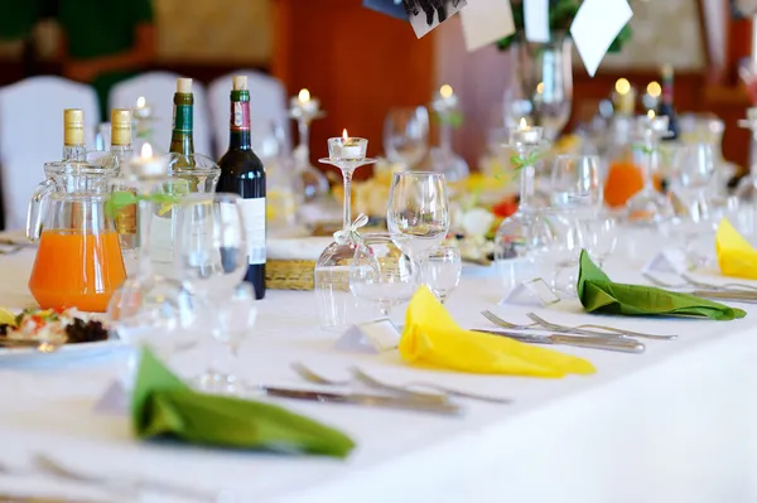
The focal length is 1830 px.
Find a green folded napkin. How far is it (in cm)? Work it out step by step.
Location: (222, 417)
Endpoints: (134, 395), (351, 448)
Size in the image = √((351 - 134)² + (448 - 395)²) = 223 px
Real size ≈ 20.8 cm
Depth = focal length · real size / size in the image = 1830 · 20.8 / 223 = 170.7 cm
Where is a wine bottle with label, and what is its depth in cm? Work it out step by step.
Location: (245, 182)
Endpoints: (235, 78), (260, 298)
Size in the image = √((260 - 235)² + (298 - 78)²) = 221 px
Real size ≈ 29.3 cm
Depth = focal length · real size / size in the image = 1830 · 29.3 / 221 = 242.6 cm
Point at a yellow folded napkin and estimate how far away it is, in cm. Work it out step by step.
Location: (473, 347)
Endpoints: (405, 327), (592, 372)
Size in the image = √((592 - 405)² + (372 - 327)²) = 192 px
Real size ≈ 21.6 cm
Depth = focal length · real size / size in the image = 1830 · 21.6 / 192 = 205.9 cm
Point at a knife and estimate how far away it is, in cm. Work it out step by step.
Location: (366, 401)
Endpoints: (263, 391), (462, 409)
Size in the image = √((462 - 263)² + (409 - 391)²) = 200 px
Real size ≈ 20.4 cm
Depth = focal length · real size / size in the image = 1830 · 20.4 / 200 = 186.7 cm
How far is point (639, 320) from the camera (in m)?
2.369
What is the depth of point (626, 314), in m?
2.393
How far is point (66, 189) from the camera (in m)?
2.307
